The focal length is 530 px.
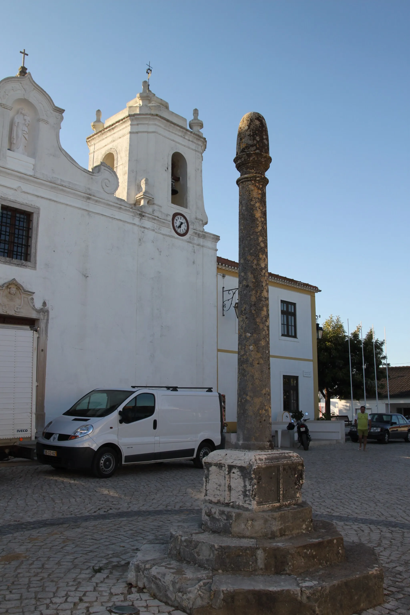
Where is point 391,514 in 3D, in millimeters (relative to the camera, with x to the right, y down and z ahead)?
(2636, 2933, 7434)

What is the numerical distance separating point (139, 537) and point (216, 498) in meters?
1.69

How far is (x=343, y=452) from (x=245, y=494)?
1449 centimetres

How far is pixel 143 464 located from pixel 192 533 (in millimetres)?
9010

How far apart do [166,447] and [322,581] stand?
813 centimetres

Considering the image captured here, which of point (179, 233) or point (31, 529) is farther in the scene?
point (179, 233)

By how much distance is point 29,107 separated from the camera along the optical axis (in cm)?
1532

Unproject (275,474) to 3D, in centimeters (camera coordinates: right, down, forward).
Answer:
(63, 148, 465)

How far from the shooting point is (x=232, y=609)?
3.77m

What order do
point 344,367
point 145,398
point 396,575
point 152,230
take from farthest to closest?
point 344,367 → point 152,230 → point 145,398 → point 396,575

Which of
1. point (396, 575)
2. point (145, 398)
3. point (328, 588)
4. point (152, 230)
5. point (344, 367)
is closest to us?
point (328, 588)

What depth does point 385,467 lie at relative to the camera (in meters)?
13.5

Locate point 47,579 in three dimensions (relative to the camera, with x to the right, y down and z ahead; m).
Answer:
(-1.35, 2.33, 4.51)

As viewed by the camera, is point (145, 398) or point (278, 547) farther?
point (145, 398)

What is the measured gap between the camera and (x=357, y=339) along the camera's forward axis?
3562cm

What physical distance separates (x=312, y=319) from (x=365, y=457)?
1022 centimetres

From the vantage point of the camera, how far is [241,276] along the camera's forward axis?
17.6 ft

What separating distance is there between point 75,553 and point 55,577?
75 cm

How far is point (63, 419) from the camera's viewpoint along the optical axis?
36.6ft

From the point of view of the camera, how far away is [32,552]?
5.29m

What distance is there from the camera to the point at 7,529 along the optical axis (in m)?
6.25

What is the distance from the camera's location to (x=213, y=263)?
19719 mm
